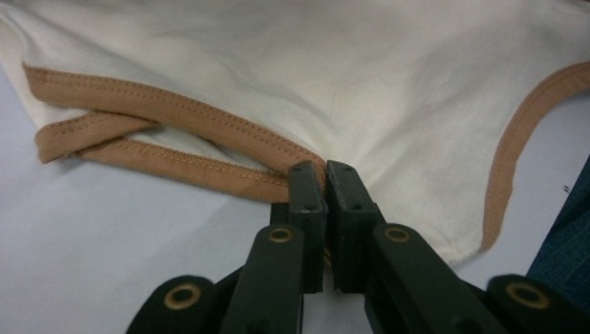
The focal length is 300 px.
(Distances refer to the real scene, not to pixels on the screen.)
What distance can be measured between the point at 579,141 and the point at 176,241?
0.187 metres

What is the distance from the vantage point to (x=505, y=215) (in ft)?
0.408

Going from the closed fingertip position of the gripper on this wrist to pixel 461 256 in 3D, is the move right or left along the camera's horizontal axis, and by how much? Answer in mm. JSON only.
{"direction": "right", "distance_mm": 43}

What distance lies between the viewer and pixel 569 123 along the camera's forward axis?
0.148 metres

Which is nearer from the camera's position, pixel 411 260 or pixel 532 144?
pixel 411 260

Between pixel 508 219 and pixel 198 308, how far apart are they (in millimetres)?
127

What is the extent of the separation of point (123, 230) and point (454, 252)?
0.360 ft

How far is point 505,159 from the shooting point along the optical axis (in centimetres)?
12.7

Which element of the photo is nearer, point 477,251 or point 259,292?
point 259,292

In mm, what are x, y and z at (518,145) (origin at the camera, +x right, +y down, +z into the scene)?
(101, -10, 134)

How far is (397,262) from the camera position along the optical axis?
6.2cm

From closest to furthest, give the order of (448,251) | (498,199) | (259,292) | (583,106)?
(259,292), (448,251), (498,199), (583,106)

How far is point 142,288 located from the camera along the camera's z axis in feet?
0.316

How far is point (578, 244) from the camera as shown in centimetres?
18.3

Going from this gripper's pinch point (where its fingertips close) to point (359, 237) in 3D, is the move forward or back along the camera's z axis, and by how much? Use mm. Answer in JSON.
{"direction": "back", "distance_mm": 36}

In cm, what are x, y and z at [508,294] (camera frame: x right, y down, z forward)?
(4.0, 2.4, 5.5)

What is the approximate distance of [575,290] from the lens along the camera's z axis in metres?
0.171

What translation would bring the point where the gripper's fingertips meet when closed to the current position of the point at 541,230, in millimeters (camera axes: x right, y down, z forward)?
(93, 20, 11)

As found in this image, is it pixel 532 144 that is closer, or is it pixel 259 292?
pixel 259 292

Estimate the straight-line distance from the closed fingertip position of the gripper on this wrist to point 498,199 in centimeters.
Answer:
7.5

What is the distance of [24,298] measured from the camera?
9.1 centimetres

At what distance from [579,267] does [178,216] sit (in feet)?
0.741

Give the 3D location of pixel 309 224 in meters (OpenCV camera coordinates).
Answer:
(0.004, 0.015, 0.076)

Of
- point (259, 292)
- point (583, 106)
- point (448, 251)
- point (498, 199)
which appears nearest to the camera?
point (259, 292)

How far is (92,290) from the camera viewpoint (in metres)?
0.094

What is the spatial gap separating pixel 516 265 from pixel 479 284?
0.031 m

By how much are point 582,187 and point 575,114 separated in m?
0.084
